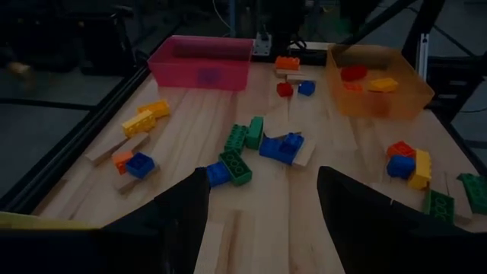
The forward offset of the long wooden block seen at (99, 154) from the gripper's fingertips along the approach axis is 0.308 meters.
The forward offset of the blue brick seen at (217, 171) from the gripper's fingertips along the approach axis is 0.266 meters.
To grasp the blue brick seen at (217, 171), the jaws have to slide left.
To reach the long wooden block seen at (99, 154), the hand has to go left.
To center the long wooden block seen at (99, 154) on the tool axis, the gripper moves 0.274 meters left and 0.121 meters down.
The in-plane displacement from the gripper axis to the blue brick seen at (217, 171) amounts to 0.057 meters left and 0.133 meters down.
